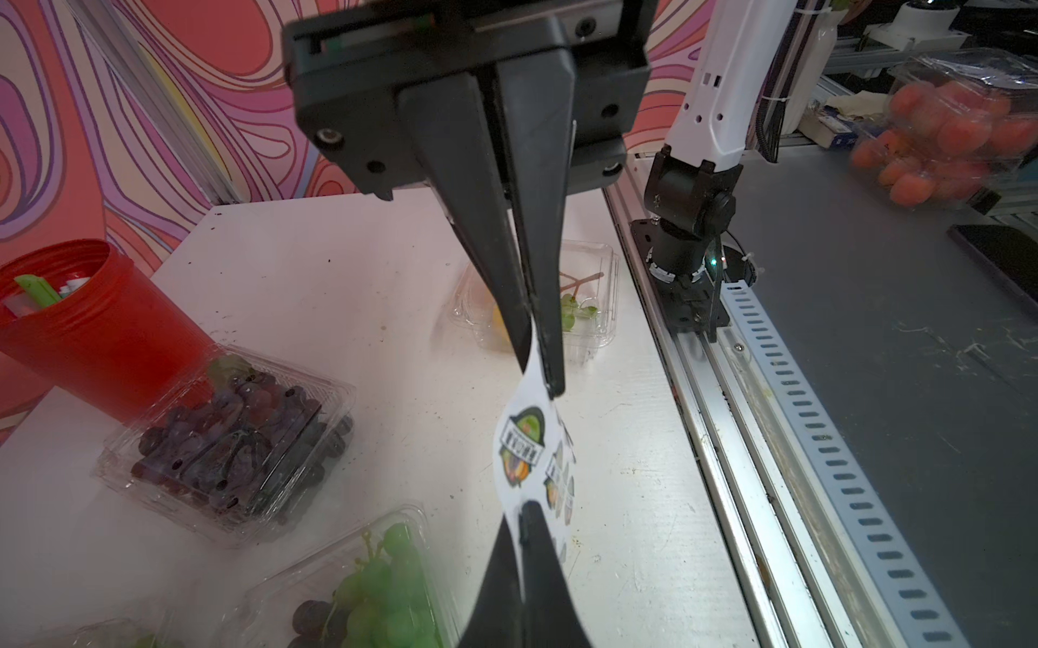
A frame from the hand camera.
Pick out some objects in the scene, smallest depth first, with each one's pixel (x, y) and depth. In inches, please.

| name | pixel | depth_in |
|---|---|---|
| green grape | [361, 622] | 8.9 |
| clear plastic grape container | [376, 585] | 9.2 |
| green grape | [376, 575] | 9.3 |
| green grape | [349, 594] | 9.4 |
| dark red grape | [308, 619] | 9.8 |
| green grape | [397, 539] | 9.9 |
| clear plastic grape container | [238, 446] | 11.5 |
| dark red grape | [151, 439] | 12.0 |
| red tomato | [931, 113] | 19.0 |
| red tomato | [911, 189] | 20.1 |
| red tomato | [903, 102] | 20.4 |
| red tomato | [893, 170] | 21.0 |

